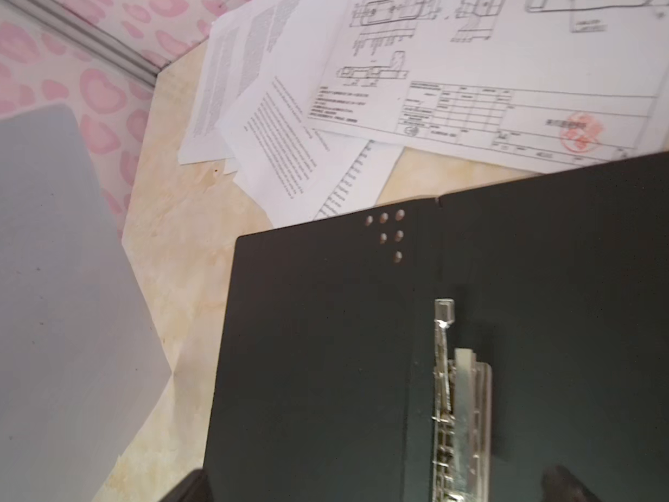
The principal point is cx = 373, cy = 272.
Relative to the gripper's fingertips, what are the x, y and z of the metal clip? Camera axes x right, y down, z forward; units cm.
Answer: (5.1, 0.0, 11.3)
